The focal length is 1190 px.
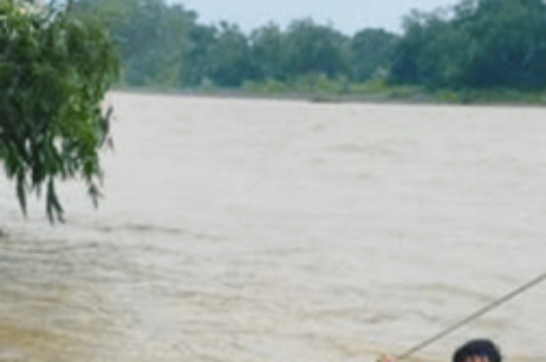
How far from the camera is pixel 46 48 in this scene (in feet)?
38.2

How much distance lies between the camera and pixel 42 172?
40.9 ft

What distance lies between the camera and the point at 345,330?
12.1 meters

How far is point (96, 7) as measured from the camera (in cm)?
1272

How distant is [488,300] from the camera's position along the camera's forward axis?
546 inches

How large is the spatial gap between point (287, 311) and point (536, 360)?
10.2 feet

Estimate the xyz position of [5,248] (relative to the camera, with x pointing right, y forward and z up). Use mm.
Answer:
(-3629, 16750, -933)

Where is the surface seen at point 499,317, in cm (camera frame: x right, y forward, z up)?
(249, 1294, -150)

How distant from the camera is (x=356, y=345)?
37.4ft

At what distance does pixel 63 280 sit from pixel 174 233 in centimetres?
534

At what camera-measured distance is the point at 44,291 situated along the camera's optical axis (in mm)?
13479

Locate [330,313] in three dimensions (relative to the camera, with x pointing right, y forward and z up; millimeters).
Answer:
(623, 12956, -1440)

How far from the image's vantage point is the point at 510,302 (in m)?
13.8

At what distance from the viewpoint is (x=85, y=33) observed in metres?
11.9
